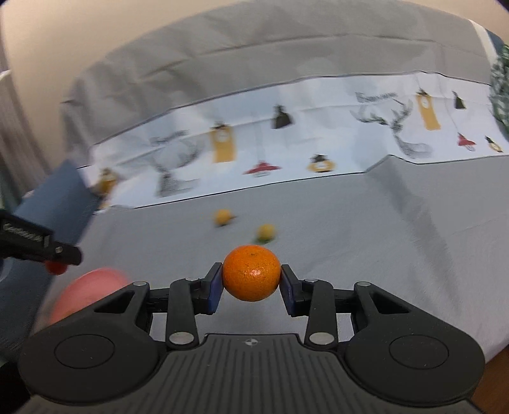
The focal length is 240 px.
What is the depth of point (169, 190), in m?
0.58
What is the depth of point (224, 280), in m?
0.13
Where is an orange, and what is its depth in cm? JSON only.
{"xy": [251, 273], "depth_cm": 12.2}
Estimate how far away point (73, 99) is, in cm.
54.2
